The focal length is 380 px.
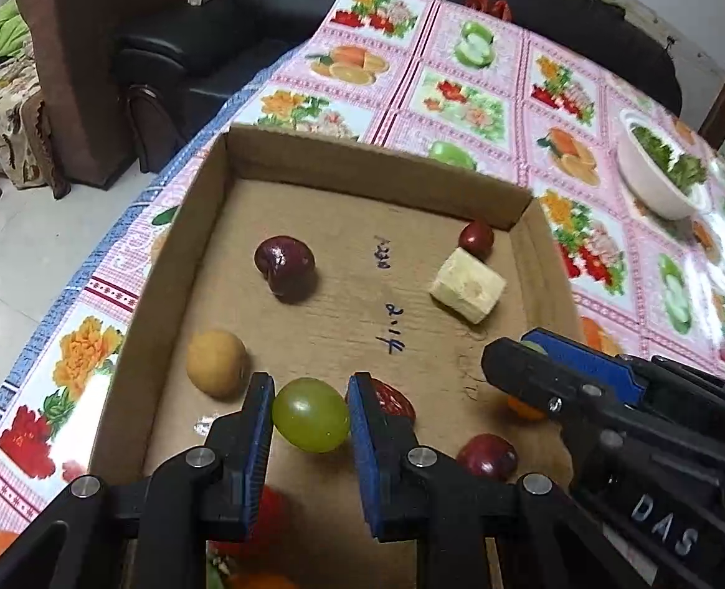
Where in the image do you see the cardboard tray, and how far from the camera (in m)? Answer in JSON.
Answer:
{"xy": [379, 169], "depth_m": 0.224}

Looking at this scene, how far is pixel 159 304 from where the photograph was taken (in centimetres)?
15.2

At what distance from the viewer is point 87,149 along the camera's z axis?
98.2 cm

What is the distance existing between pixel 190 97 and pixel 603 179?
3.565ft

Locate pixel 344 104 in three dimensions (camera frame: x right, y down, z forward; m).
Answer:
(-0.011, -0.160, 0.298)

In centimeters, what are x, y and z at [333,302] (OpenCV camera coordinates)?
(-1.5, 0.4, 19.5)

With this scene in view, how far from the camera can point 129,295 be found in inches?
6.87

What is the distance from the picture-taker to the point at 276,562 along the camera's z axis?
0.126 meters

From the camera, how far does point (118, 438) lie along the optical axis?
0.118 meters

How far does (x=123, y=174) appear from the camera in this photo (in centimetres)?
122.4

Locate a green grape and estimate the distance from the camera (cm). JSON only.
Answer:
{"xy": [310, 415], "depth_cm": 12.1}

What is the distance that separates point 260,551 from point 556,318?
7.31 inches

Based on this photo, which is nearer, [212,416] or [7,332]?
[212,416]

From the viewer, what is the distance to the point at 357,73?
0.330m

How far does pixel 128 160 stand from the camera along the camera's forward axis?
1200 mm

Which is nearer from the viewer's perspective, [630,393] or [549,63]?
[630,393]

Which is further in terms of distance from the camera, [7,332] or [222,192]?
[7,332]

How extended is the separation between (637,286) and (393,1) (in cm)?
41.1

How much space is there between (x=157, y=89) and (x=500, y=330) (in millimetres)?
1217
